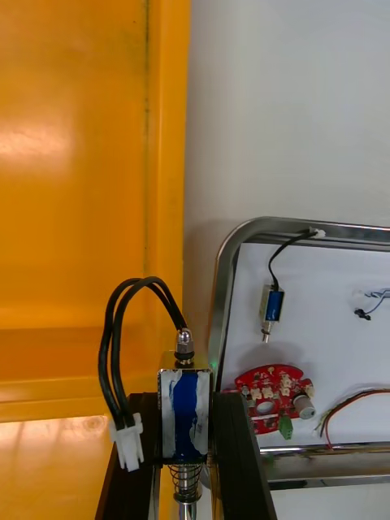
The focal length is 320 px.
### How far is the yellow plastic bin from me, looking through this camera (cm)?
around 22.9 centimeters

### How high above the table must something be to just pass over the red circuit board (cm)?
around 1.9 centimeters

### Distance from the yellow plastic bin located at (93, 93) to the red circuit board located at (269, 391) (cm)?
around 28.8 centimeters

